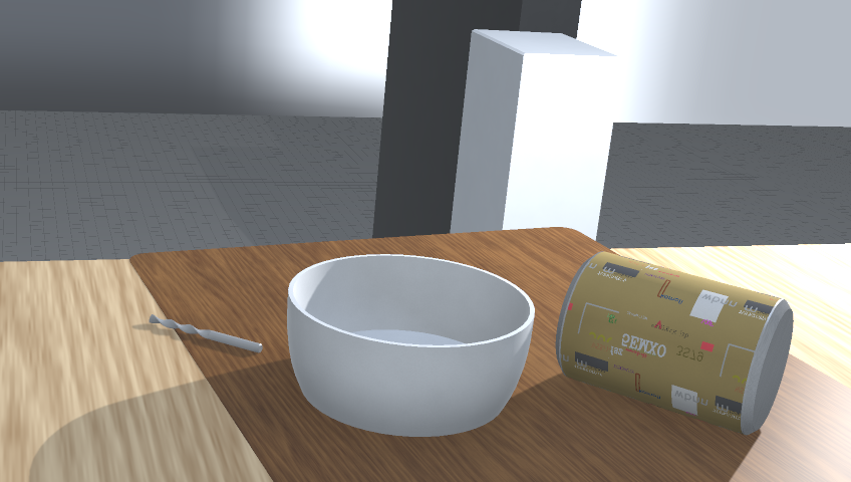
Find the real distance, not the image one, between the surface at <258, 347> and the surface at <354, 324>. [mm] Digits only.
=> 58
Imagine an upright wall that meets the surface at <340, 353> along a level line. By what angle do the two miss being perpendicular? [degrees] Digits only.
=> 88
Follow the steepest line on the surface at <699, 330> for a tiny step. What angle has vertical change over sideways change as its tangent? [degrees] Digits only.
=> 55
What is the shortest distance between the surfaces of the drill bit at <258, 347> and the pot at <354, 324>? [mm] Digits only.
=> 26
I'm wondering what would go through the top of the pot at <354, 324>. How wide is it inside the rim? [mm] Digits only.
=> 125
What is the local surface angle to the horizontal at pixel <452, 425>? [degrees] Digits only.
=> 68
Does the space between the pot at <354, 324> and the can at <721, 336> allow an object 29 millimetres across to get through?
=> No
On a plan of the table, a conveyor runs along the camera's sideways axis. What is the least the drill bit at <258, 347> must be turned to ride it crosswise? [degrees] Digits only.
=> 69
